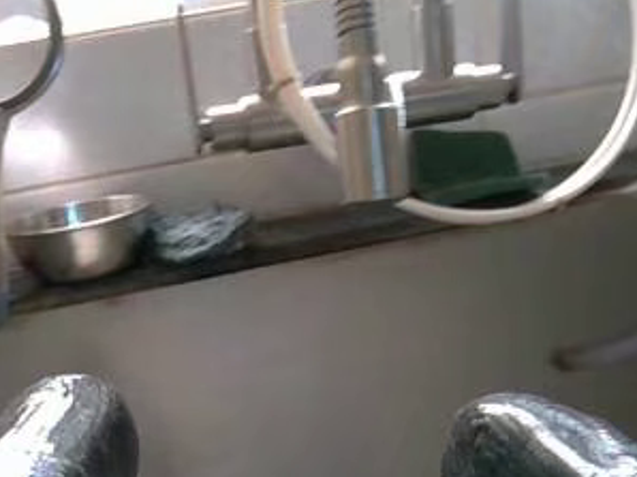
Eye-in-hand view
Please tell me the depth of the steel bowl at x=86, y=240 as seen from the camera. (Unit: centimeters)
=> 47.2 cm
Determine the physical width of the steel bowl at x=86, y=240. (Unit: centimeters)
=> 7.3 cm
